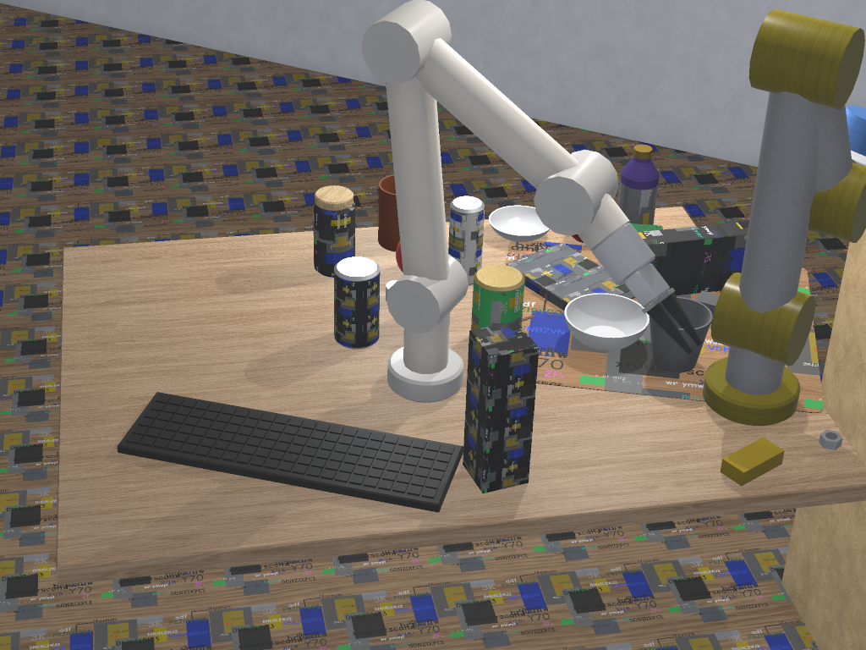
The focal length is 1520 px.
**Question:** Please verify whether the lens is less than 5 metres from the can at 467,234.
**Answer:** yes

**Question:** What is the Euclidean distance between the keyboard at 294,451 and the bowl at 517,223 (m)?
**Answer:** 0.74 metres

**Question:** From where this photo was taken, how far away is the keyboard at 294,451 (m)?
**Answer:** 1.98 metres

